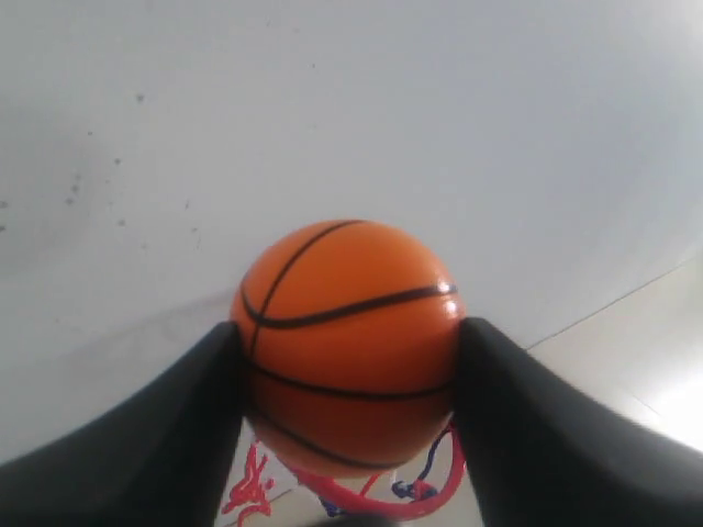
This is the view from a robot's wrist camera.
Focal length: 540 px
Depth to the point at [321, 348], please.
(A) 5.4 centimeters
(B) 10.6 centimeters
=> B
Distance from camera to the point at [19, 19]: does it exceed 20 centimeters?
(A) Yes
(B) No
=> B
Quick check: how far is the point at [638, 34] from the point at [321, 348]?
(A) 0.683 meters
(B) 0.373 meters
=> B
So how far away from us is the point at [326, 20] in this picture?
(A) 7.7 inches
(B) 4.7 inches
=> A
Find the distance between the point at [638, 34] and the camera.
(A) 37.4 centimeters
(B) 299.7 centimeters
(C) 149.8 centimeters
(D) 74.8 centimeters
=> A
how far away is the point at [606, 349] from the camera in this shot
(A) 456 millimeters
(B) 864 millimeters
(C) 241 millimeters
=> B
